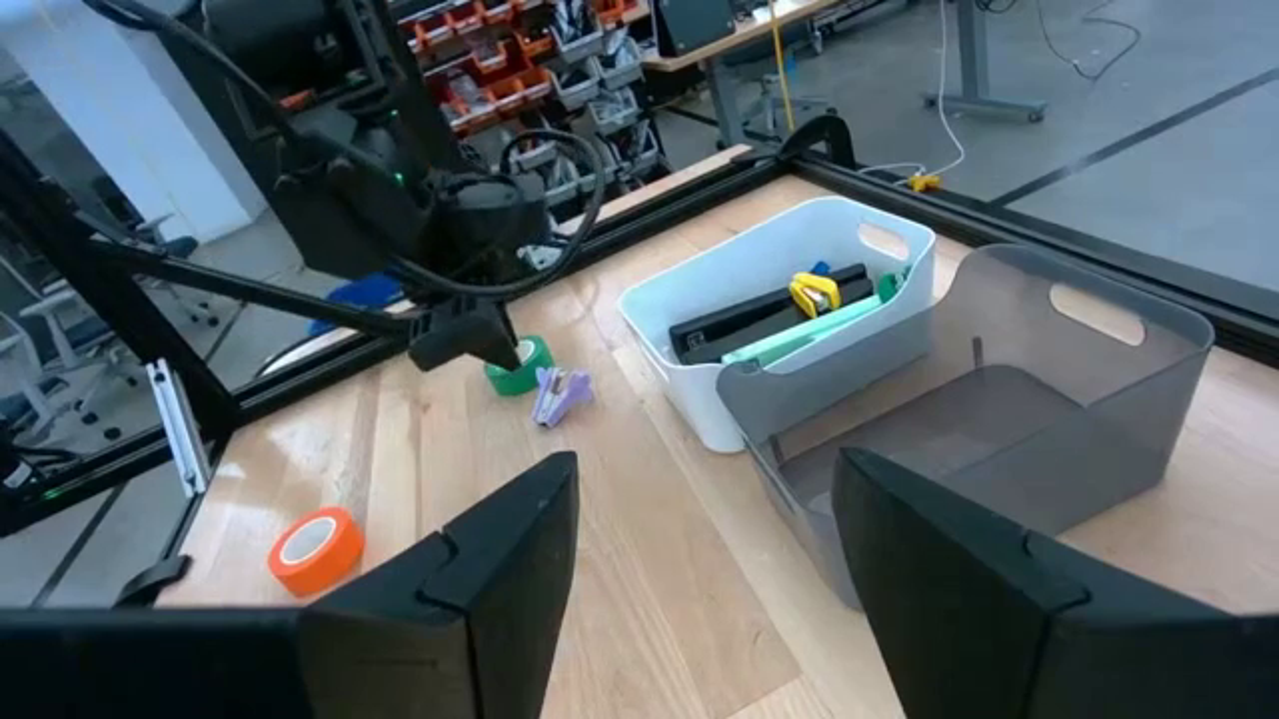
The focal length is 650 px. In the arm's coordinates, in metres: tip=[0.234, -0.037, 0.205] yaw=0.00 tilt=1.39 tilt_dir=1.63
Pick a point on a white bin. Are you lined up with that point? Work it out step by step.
White bin: at (744, 268)
Spot straight below the gripper: below the image
Gap right in the image ≈ 0.022 m
Gap up in the image ≈ 0.392 m
Image right, in the arm's axes = (cos(yaw), sin(yaw)) = (cos(0.00), sin(0.00)) = (1.000, 0.000)
Image up, in the arm's axes = (-sin(yaw), cos(yaw)) = (0.000, 1.000)
Move = gap right × image right + gap up × image up = 0.022 × (1.000, 0.000) + 0.392 × (0.000, 1.000) = (0.022, 0.392) m
New position = tip + move = (0.234, -0.037) + (0.022, 0.392) = (0.256, 0.355) m
Length of the move = √(0.022² + 0.392²) = 0.393 m
Lined up (within 0.02 m)? 0.393 ≥ 0.02, so no
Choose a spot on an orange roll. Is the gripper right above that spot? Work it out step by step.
Orange roll: at (316, 550)
Spot straight below the gripper: below the image
Gap right in the image ≈ -0.325 m
Gap up in the image ≈ 0.241 m
Image right, in the arm's axes = (cos(yaw), sin(yaw)) = (cos(0.00), sin(0.00)) = (1.000, 0.000)
Image up, in the arm's axes = (-sin(yaw), cos(yaw)) = (0.000, 1.000)
Move = gap right × image right + gap up × image up = -0.325 × (1.000, 0.000) + 0.241 × (0.000, 1.000) = (-0.325, 0.241) m
New position = tip + move = (0.234, -0.037) + (-0.325, 0.241) = (-0.091, 0.204) m
Length of the move = √((-0.325)² + 0.241²) = 0.405 m
Lined up (within 0.02 m)? 0.405 ≥ 0.02, so no
